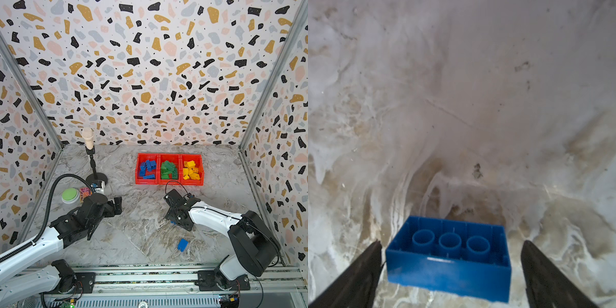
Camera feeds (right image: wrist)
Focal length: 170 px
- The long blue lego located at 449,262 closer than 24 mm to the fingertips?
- yes
